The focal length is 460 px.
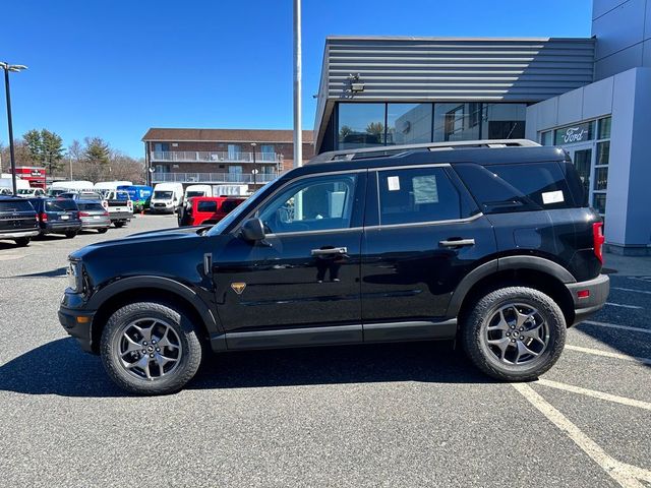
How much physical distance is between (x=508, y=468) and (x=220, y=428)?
188cm

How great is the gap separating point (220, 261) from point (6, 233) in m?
13.3

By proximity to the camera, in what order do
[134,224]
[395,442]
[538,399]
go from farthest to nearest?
[134,224] → [538,399] → [395,442]

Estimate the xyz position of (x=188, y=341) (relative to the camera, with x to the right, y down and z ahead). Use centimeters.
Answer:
(-110, 78, 371)

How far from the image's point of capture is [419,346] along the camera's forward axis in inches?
191

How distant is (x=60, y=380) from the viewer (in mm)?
4055

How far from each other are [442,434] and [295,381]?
1392 mm

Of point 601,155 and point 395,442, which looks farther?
point 601,155

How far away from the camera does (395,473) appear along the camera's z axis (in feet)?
8.73

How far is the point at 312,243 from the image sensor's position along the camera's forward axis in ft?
12.0

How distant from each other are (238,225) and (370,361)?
1.86m

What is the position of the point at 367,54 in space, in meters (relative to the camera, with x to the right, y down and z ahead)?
(1.13, -5.09, 12.31)

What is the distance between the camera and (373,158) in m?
4.00

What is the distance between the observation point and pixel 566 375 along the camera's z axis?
401 cm

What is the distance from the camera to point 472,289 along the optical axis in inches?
154

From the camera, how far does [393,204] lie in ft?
12.6

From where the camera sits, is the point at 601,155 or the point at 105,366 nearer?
the point at 105,366

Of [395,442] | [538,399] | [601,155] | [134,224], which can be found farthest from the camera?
[134,224]

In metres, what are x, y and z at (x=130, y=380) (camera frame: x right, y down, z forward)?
(-1.57, 1.11, 3.71)

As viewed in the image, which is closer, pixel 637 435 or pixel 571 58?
pixel 637 435

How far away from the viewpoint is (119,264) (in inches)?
144

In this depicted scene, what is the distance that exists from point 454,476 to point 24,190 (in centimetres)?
5079

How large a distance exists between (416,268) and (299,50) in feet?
22.4
